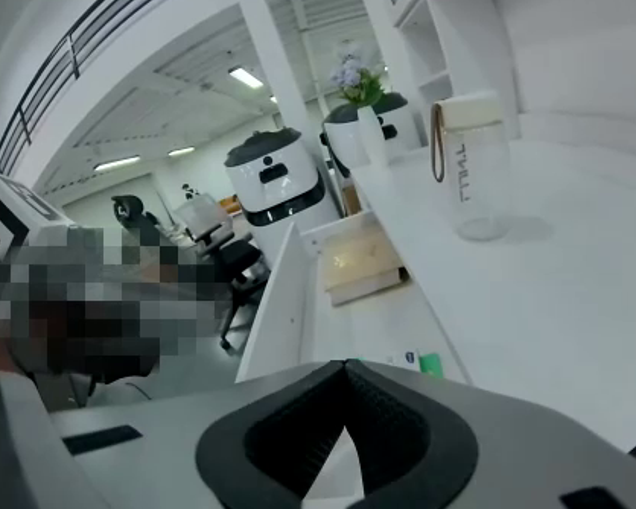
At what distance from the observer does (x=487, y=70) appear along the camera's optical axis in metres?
0.46

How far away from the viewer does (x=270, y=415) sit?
0.07 metres

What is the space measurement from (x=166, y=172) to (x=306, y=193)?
433.6 centimetres

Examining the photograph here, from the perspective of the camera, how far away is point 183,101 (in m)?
3.18

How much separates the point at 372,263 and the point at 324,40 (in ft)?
13.33

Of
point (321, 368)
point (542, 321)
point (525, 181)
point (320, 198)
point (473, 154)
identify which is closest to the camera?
point (321, 368)

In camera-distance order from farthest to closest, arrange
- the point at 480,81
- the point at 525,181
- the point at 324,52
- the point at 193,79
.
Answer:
the point at 324,52 → the point at 193,79 → the point at 480,81 → the point at 525,181

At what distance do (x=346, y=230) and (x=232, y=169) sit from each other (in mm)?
1013

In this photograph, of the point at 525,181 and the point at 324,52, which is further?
the point at 324,52

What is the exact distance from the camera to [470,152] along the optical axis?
0.18 m

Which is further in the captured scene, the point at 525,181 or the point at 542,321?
the point at 525,181

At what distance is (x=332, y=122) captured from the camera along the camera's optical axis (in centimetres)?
124.7

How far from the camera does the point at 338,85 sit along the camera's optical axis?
591 mm

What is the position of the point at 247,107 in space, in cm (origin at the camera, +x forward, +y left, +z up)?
(381.1, 138.7, 271.7)

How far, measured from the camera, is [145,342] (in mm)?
113

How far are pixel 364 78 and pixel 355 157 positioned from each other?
0.69m

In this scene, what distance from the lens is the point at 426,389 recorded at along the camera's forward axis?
0.07 metres

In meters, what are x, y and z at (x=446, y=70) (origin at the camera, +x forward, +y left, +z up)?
(0.506, -0.370, 0.559)

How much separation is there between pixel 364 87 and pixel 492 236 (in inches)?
23.79

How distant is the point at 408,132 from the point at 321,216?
0.74 m

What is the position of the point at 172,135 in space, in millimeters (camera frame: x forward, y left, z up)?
(3920, 2917, 2270)

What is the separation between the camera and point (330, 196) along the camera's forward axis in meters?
1.51

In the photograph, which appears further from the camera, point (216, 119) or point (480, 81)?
point (216, 119)
